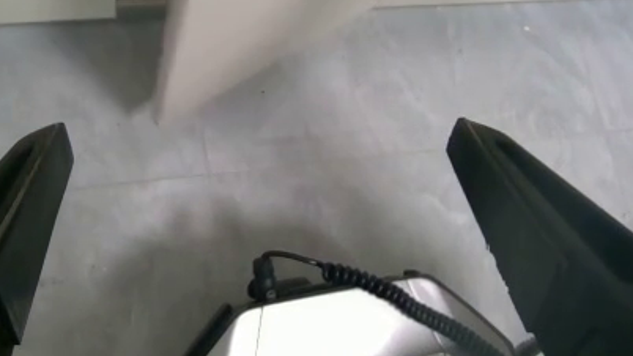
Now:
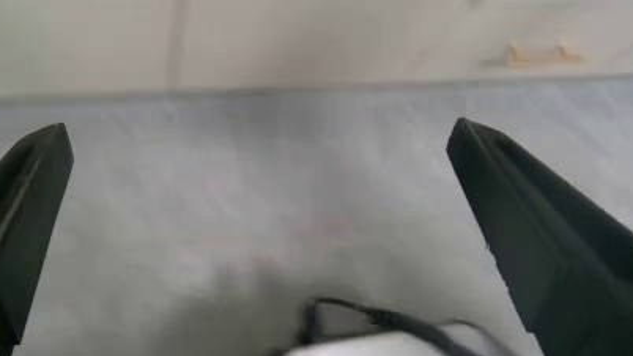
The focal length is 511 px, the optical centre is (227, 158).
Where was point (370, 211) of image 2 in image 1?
[337, 146]
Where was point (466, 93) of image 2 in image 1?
[446, 15]
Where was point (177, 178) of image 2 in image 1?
[128, 113]
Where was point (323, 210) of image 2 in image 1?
[287, 145]
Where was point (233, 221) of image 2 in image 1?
[190, 158]
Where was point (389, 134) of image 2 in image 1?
[361, 61]
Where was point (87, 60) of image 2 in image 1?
out of view
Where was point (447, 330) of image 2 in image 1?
[406, 282]
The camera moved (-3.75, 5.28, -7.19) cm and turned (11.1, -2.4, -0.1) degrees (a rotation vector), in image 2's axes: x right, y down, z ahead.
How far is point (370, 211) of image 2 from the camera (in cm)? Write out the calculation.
Same point in image 1: (337, 146)
Lens distortion: small
Without the rotation = (337, 146) rotated by (-11.1, 2.4, 0.1) degrees = (361, 246)
Disparity in y = 246 - 211 = 35 px
Pixels from centre = 246 - 158 = 88 px
Depth = (focal length * move down - pixels from centre * move ahead) / disparity = (511 * 5.28 - 88 * (-7.19)) / 35 = (2698.08 - (-632.72)) / 35 = 3330.8 / 35 = 95.2 cm
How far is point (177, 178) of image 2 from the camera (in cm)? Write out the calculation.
Same point in image 1: (128, 113)
Lens distortion: small
Without the rotation = (128, 113) rotated by (-11.1, 2.4, 0.1) degrees = (150, 212)
Disparity in y = 212 - 178 = 34 px
Pixels from centre = 212 - 158 = 54 px
Depth = (focal length * move down - pixels from centre * move ahead) / disparity = (511 * 5.28 - 54 * (-7.19)) / 34 = (2698.08 - (-388.26)) / 34 = 3086.34 / 34 = 90.8 cm
